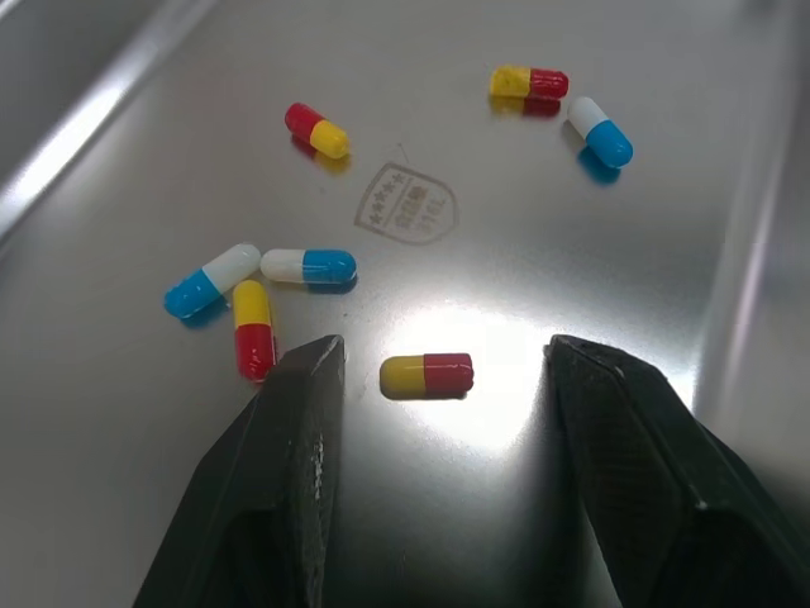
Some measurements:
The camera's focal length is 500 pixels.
If a scanner read the photo column by column starting from the left, which would it reach first: the blue-white capsule near [598, 129] or the red-yellow capsule near [418, 376]?
=> The red-yellow capsule
Turn the image a quarter turn counterclockwise. Which of the red-yellow capsule near [418, 376] or the blue-white capsule near [598, 129] would then be further right?
=> The red-yellow capsule
If the red-yellow capsule near [418, 376] and the blue-white capsule near [598, 129] swapped places, would the red-yellow capsule near [418, 376] end up farther right in the picture?
=> Yes
Cropping away the lower part of the picture bit by bit, which of the blue-white capsule near [598, 129] or the red-yellow capsule near [418, 376] is the last to remain?
=> The blue-white capsule
